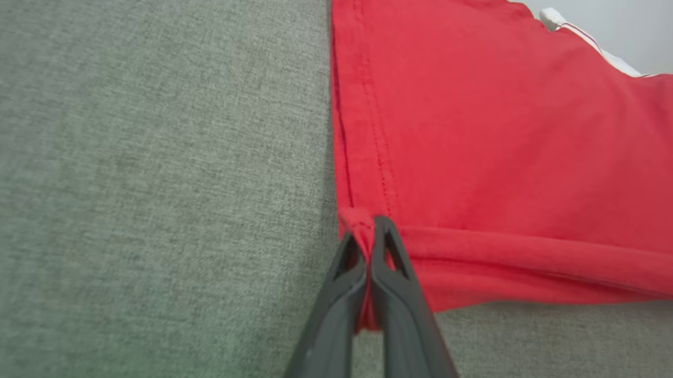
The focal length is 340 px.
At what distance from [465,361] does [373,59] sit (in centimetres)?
14.9

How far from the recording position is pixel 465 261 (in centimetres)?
12.8

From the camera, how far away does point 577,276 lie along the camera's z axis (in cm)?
13.7

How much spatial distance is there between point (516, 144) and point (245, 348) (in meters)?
0.165

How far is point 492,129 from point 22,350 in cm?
20.3

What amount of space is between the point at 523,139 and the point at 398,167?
0.086 metres

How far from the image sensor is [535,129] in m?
0.191

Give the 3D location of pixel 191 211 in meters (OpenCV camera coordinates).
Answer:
(-0.045, 0.007, 0.109)

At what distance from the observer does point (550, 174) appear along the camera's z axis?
0.566ft

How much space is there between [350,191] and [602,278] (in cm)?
12.2

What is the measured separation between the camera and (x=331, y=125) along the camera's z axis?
144 mm

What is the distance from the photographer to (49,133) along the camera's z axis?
10.7 centimetres

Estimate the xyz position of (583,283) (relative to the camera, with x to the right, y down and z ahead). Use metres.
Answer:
(0.112, 0.043, 0.141)

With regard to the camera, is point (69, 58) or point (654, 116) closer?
point (69, 58)

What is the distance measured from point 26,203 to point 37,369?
44mm

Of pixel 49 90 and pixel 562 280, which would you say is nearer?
pixel 49 90

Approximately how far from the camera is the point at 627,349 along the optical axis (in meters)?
0.126

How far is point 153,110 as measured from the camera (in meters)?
0.122

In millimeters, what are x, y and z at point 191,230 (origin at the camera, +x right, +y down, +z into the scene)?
(-44, 13, 106)

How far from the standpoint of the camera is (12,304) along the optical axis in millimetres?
85

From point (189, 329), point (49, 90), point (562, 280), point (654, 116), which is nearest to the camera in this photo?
point (189, 329)

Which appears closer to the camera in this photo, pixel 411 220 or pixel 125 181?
pixel 125 181

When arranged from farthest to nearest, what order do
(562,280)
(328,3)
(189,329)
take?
(328,3)
(562,280)
(189,329)
